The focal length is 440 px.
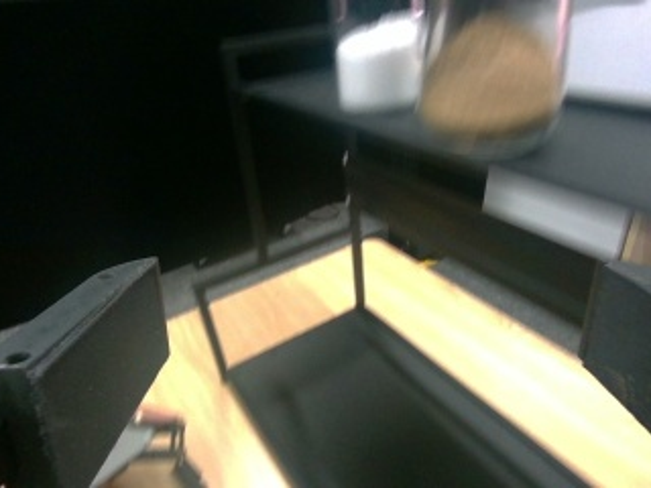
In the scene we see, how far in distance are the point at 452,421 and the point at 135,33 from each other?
110.9cm

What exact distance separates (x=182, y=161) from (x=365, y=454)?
1.084 metres

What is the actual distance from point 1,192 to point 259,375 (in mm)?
1001

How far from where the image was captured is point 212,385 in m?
0.432

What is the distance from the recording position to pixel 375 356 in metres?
0.433

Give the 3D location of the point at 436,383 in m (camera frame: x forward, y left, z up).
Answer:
(0.398, -0.100, -0.126)

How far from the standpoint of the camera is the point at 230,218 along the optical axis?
1413 mm

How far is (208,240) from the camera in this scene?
55.68 inches

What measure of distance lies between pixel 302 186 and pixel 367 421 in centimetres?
120.2

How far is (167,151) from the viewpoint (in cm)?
122.3

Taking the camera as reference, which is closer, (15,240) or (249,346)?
(249,346)

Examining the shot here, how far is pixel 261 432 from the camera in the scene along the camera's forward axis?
371 mm

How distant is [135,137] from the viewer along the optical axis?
1164mm

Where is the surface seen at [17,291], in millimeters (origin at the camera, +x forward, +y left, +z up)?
(1185, 822, -128)

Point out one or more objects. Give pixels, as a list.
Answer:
- white jar (381, 68)
- brown jar (495, 76)

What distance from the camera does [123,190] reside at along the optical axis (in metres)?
1.213

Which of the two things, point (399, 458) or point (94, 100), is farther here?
point (94, 100)
